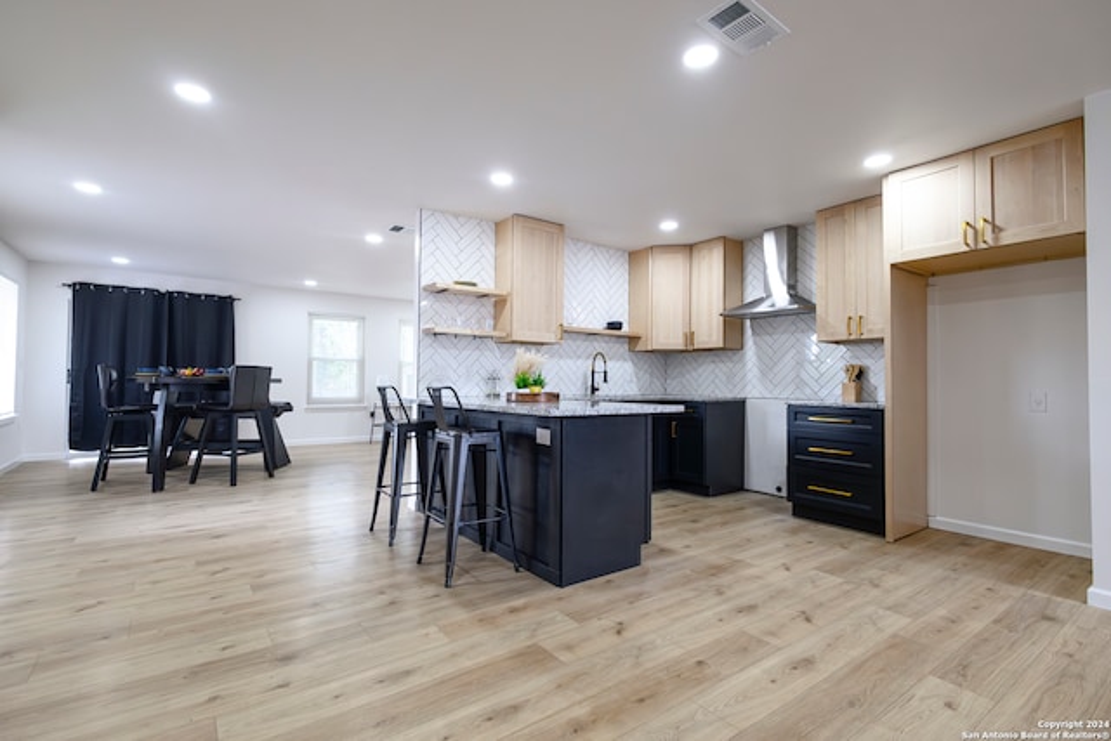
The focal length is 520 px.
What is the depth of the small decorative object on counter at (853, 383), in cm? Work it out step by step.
Endpoints: (853, 363), (850, 403)
True span ≈ 33.1 cm
Span in the image = √((853 - 850)² + (403 - 363)²) = 40 px
Depth = focal length × true span / span in the image = 520 × 33.1 / 40 = 430.3 cm
